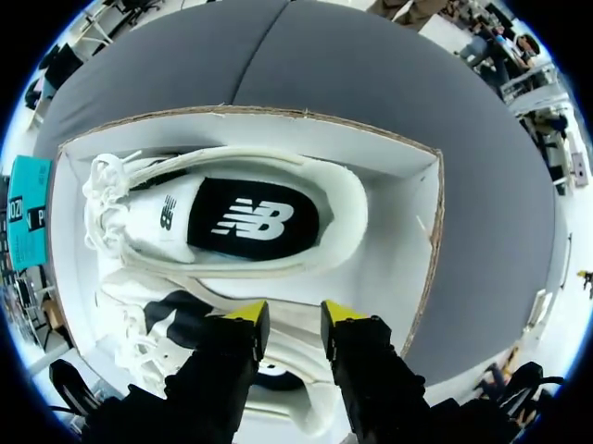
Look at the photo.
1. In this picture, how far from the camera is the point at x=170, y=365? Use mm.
93 millimeters.
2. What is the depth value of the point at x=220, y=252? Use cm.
13.4 centimeters.
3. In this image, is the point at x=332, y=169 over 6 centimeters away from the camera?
Yes.
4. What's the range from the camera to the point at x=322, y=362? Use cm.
11.5 centimeters.
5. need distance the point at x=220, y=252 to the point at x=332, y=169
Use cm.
9.7 centimeters.
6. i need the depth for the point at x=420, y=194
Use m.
0.105 meters.
